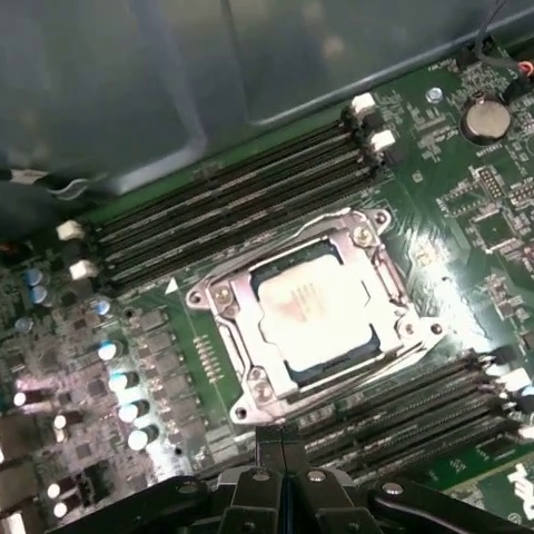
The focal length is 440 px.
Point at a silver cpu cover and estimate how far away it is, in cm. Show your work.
Position in the image: (316, 317)
Endpoints: (228, 351), (398, 275)
Apparent size = √((398 − 228)² + (351 − 275)²) = 186 px
Real size ≈ 8.3 cm
Distance = focal length × real size / apparent size = 440 × 8.3 / 186 = 19.6 cm
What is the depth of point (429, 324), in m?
0.195
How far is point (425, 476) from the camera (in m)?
0.171
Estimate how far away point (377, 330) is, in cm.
19.2
